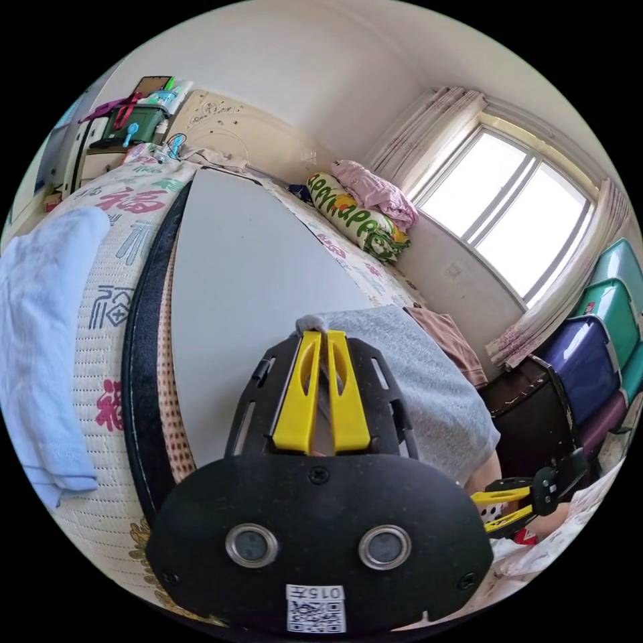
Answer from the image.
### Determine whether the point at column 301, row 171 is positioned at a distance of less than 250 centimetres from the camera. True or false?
True.

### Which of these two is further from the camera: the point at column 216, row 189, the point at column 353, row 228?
The point at column 353, row 228.

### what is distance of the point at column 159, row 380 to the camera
13.9 centimetres.

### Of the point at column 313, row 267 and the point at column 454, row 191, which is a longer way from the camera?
The point at column 454, row 191.

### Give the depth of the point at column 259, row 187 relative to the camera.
102.6 centimetres.

